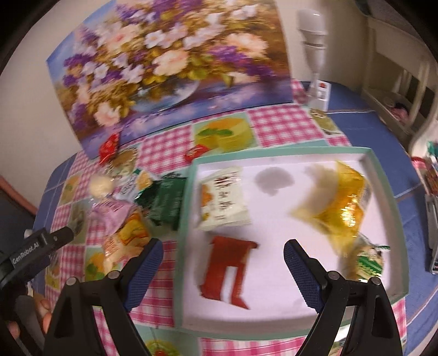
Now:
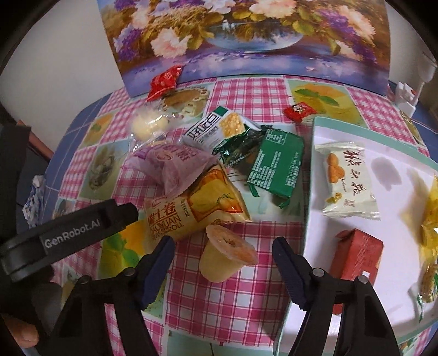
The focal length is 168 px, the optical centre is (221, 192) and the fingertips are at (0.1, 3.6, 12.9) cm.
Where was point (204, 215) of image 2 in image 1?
[128, 241]
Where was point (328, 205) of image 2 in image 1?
[200, 222]
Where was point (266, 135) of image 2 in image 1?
[161, 184]
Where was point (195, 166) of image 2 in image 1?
[122, 213]
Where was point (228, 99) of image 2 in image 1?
[150, 155]
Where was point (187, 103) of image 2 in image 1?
[125, 164]
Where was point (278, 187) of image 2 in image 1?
[165, 218]
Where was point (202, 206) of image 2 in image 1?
[124, 236]
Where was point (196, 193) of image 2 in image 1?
[122, 229]
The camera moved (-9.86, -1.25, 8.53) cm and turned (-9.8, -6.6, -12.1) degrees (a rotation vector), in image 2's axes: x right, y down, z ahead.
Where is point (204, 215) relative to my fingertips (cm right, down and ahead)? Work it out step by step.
Same point in image 1: (128, 241)
Lens distortion: too large to triangulate
Depth by eye: about 13.0 cm
Right of the camera = (x - centre x) * depth / focal length = (204 - 221) * 13.0 / 168 = -1.3 cm
Down from the camera = (y - centre y) * depth / focal length = (215 - 192) * 13.0 / 168 = 1.8 cm
Offset = (right, down, depth) - fingertips = (-1.3, 1.8, 13.0) - (0.1, 3.6, 12.9) = (-1.4, -1.8, 0.1) cm
Would closing now pinch that exact spot? maybe
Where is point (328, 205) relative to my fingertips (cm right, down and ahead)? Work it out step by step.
Same point in image 1: (200, 222)
Lens distortion: too large to triangulate
Depth by eye: about 12.7 cm
Right of the camera: about 9.4 cm
Down from the camera: about 1.1 cm
Offset = (right, down, depth) - fingertips = (9.4, 1.1, 12.7) - (0.1, 3.6, 12.9) = (9.3, -2.5, -0.2) cm
Would closing now pinch that exact spot? no
